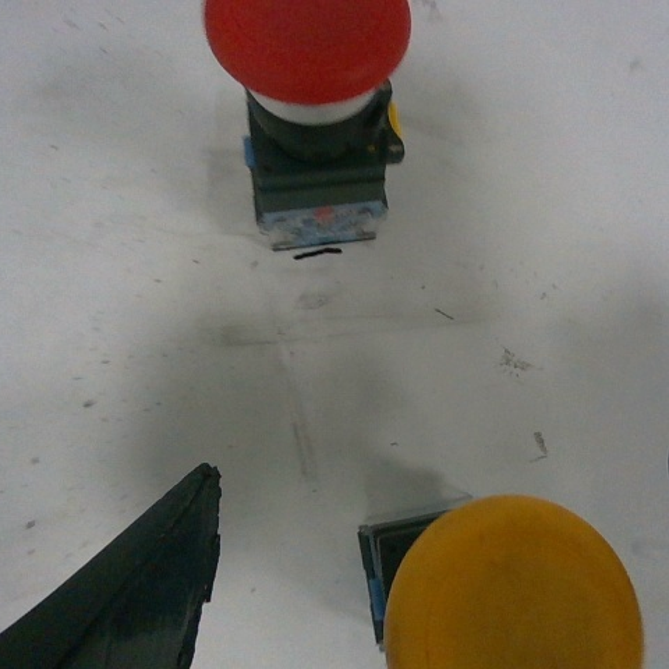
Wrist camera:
how to center the jaws on the red-capped switch located at (311, 98)? left or right, up or down, how much
0.021 m to the left; 0.058 m up

Gripper needs to go left or right to reach the yellow button located at (512, 587)?
Right

How much more forward travel do the fingers need to be level with the red-capped switch located at (311, 98)?
0.035 m

